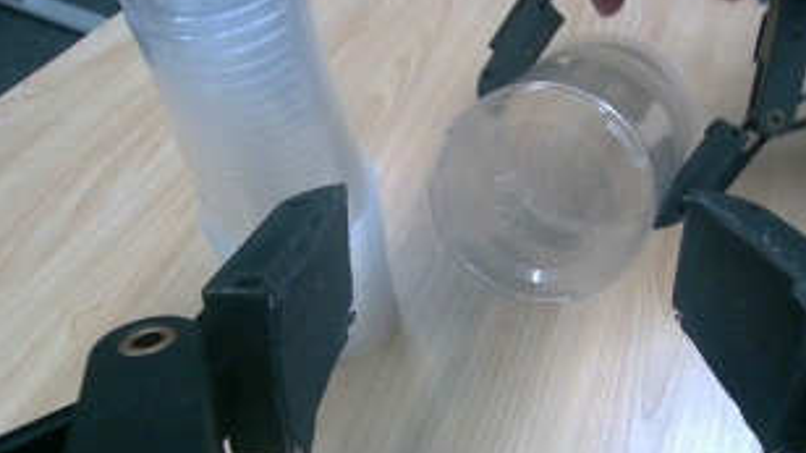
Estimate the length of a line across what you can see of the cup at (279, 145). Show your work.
Physical size ≈ 5.4 cm
Opposite edges: (191, 177), (344, 122)
Size in pixels = √((344 − 191)² + (177 − 122)²) = 163 px
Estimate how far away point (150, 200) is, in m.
0.346
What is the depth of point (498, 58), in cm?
18.1
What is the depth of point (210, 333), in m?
0.071
